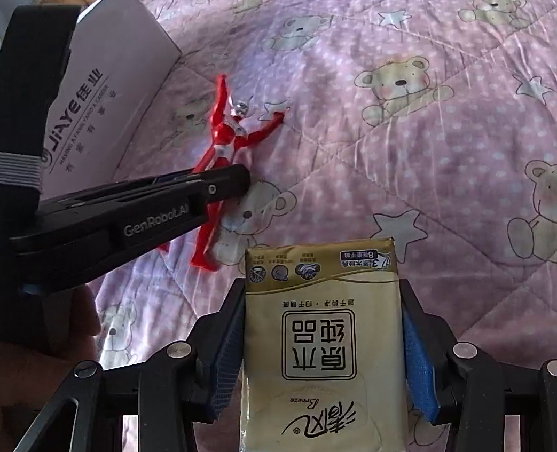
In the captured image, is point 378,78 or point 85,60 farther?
point 85,60

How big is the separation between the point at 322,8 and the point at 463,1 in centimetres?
13.6

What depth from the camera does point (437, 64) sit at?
183 millimetres

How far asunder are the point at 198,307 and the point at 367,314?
0.385ft

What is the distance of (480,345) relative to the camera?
11.3cm

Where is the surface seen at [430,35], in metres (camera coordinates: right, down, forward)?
(0.110, -0.141, 0.195)

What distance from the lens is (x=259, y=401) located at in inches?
3.65

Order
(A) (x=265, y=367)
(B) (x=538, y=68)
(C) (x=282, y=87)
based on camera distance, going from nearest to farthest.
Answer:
(A) (x=265, y=367)
(B) (x=538, y=68)
(C) (x=282, y=87)

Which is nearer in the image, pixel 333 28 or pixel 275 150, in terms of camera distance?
pixel 275 150

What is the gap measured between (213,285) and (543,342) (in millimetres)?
173

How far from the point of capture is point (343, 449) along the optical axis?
8.1 cm

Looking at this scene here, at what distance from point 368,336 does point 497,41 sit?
22.0 centimetres

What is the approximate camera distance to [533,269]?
0.114 metres

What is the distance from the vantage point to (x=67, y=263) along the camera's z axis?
0.087 m

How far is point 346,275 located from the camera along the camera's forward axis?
10.4 centimetres

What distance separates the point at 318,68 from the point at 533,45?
6.56 inches

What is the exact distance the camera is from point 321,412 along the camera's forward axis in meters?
0.087

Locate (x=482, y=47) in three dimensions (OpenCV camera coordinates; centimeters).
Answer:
(13.9, -12.4, 17.1)

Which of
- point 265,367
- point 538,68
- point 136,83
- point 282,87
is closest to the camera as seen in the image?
point 265,367

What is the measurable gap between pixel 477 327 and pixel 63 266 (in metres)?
0.157

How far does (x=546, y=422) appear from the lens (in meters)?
0.044

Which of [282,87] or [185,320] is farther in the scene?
[282,87]

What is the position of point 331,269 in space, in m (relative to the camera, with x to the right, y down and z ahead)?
(0.017, 0.014, 0.106)
